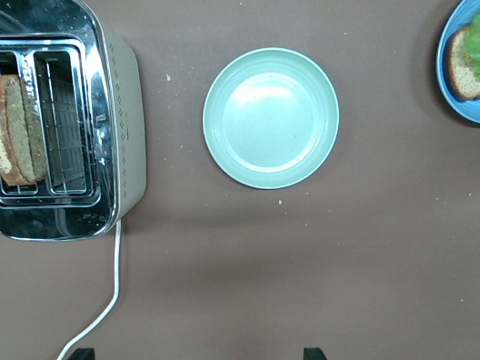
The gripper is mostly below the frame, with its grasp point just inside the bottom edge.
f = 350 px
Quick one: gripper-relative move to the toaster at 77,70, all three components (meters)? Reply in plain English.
I can touch the toaster with my fingertips by moving 0.132 m left, 0.194 m up and 0.195 m forward.

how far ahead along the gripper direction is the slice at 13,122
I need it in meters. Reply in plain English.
Along where the gripper points, the separation between its tips and the slice at 13,122 is 0.169 m.

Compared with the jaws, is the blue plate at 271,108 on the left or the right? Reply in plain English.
In this image, the blue plate at 271,108 sits on the gripper's right.

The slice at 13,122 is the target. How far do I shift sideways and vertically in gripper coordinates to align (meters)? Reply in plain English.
The alignment correction needed for the slice at 13,122 in the gripper frame is 0.182 m left and 0.140 m up.

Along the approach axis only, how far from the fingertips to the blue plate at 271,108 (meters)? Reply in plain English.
The along-axis distance from the fingertips to the blue plate at 271,108 works out to 0.377 m.

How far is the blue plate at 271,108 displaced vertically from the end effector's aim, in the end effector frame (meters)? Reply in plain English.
In the wrist camera image, the vertical offset of the blue plate at 271,108 from the gripper's pointing line is 0.198 m up.

